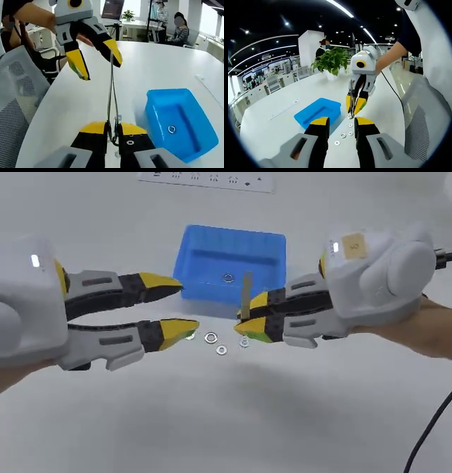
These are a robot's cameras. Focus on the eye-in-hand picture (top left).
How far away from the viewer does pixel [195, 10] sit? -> I'd estimate 2388 mm.
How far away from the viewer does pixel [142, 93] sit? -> I'd estimate 296 mm.
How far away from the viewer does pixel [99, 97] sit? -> I'd estimate 282 mm.
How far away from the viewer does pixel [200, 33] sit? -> I'd estimate 3126 mm.
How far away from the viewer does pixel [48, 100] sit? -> I'd estimate 258 mm.
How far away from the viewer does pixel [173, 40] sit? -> I'd estimate 1718 mm.
